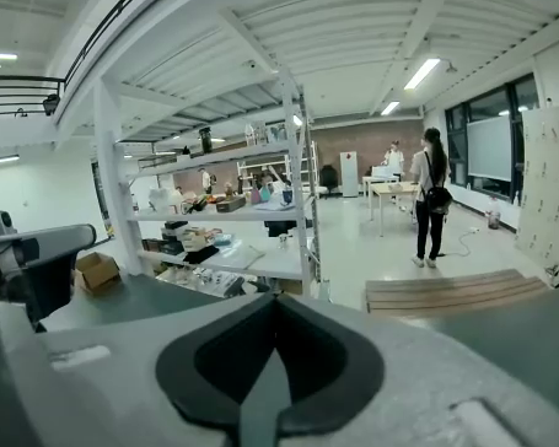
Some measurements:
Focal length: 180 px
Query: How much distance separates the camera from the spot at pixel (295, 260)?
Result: 1396 millimetres
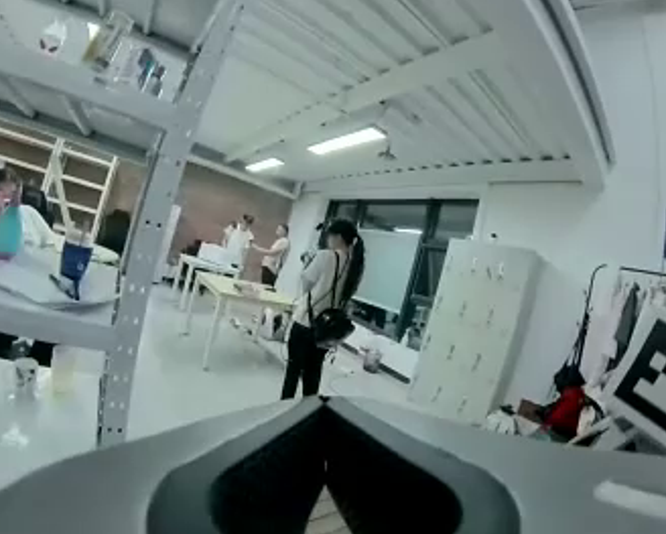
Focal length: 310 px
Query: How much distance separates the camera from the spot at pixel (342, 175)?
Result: 5153 millimetres
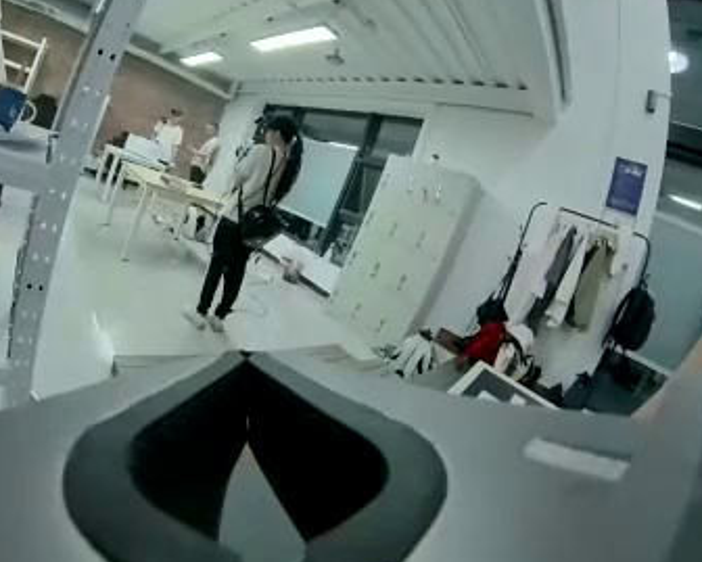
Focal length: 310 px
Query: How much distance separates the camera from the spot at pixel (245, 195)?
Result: 1861 millimetres
